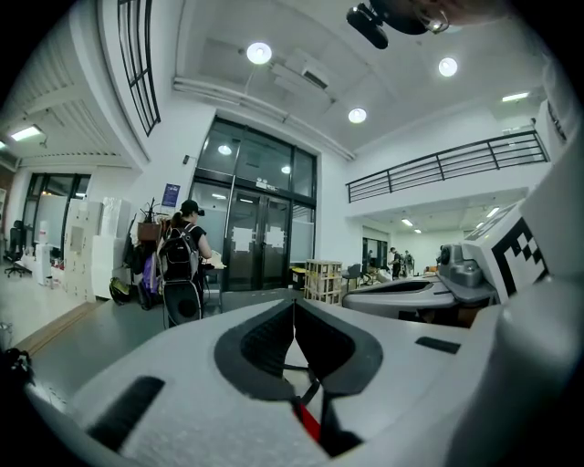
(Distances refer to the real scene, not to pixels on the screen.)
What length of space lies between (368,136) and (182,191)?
5.62m

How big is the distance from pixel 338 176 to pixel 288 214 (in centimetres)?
247.4

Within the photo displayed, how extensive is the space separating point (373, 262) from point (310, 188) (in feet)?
15.14

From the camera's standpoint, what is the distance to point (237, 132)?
315.4 cm

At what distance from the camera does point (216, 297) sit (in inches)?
82.84

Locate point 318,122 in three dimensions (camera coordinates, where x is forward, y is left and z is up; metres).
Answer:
(3.682, -0.854, 3.524)

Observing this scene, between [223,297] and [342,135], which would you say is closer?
[223,297]

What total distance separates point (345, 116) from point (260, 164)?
3015 millimetres

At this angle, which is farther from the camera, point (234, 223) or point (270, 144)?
point (270, 144)

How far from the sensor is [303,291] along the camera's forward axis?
11.104 feet

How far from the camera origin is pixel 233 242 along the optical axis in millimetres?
2989

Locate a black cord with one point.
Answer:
(310, 395)

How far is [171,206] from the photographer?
2.07 meters

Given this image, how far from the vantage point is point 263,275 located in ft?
10.84

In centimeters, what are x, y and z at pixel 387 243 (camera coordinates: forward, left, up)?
(662.8, -524.4, -63.2)

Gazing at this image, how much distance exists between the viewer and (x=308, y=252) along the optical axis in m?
4.12

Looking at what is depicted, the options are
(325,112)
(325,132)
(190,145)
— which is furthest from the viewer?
(325,132)

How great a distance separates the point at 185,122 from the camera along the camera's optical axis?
2155 millimetres
